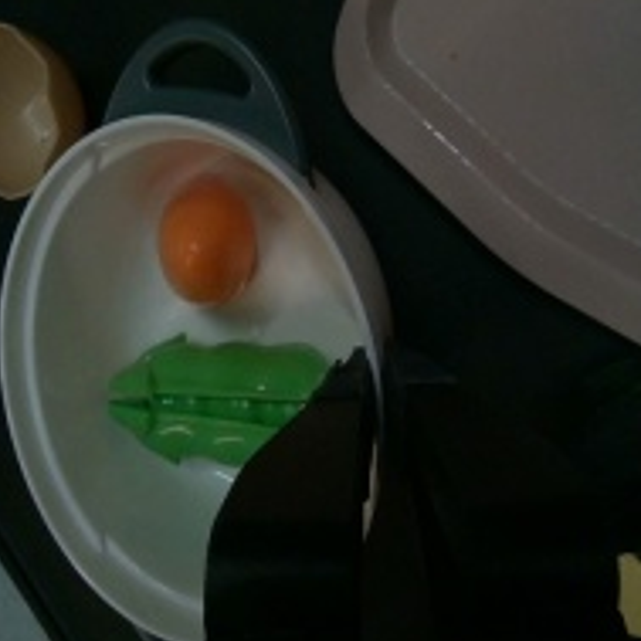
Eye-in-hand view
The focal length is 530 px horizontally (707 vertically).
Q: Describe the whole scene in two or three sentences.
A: A pale round container with a dark grey handle sits on a dark surface, holding an orange egg-shaped object and a green pea pod. Black gripper fingers reach in from the bottom, next to the pea pod. Part of a pale pinkish-grey item with a raised rim is at the upper right, and part of a hollow tan object is at the upper left.
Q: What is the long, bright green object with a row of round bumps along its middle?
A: It is a pea pod, which looks like a toy.
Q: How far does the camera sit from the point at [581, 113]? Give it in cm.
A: Roughly 14.0 centimeters
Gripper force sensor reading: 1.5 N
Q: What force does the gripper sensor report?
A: The gripper sensor reports a force of 1.5 N.
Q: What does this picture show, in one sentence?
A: It shows a robot's black gripper reaching into a pale container with toy-like food in it, on a dark surface.
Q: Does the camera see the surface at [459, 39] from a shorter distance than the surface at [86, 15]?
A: Yes
